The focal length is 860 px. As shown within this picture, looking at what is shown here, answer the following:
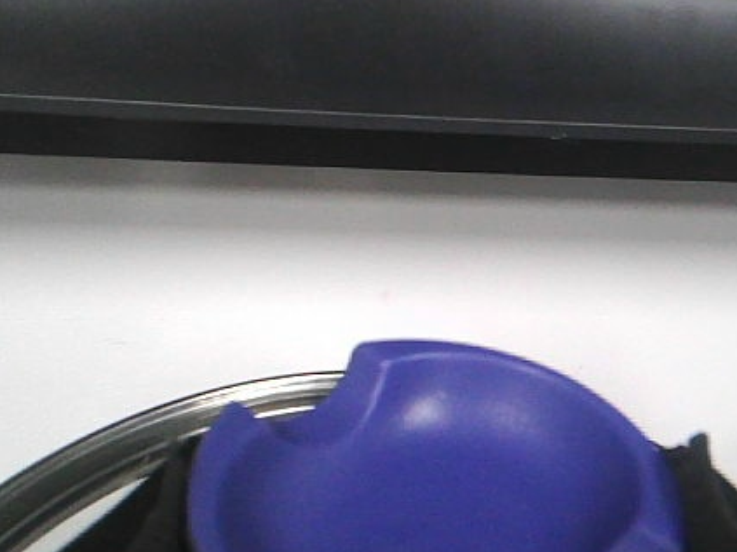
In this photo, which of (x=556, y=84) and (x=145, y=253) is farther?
(x=145, y=253)

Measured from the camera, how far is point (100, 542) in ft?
0.285

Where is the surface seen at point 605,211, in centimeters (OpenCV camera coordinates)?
(11.6, -3.2, 41.2)

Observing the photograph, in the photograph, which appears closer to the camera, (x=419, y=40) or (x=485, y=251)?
(x=419, y=40)

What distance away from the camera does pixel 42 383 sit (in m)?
0.425

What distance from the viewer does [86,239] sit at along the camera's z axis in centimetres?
40.6

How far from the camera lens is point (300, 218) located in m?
0.407

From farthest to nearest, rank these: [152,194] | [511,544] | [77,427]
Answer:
[77,427] > [152,194] > [511,544]

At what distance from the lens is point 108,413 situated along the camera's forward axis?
0.431 metres

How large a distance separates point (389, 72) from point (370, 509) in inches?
9.50

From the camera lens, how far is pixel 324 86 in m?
0.326

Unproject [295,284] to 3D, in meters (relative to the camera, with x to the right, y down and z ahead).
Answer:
(-0.035, 0.004, 0.416)

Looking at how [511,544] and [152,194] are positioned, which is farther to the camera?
[152,194]

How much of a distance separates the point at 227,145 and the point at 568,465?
24.0 centimetres

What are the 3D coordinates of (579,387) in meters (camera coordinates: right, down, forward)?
(0.031, 0.016, 0.124)

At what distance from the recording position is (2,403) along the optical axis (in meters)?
0.428

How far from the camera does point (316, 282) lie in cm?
41.6

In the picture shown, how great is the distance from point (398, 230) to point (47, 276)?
161 millimetres

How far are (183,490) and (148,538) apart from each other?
10 mm

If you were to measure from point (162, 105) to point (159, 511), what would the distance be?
0.247 m

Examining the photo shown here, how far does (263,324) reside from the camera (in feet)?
1.382

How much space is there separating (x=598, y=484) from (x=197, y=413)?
0.091 m

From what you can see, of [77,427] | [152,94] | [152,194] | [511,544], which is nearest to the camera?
[511,544]
